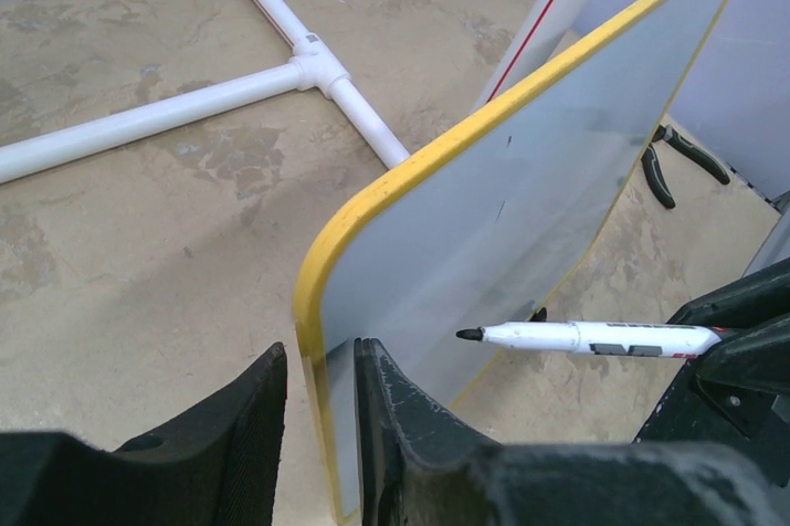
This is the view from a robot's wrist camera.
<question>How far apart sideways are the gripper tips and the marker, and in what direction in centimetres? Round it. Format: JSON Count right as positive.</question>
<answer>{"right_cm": 11}</answer>
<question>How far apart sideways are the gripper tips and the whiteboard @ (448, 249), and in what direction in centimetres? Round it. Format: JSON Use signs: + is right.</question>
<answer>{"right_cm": 4}</answer>
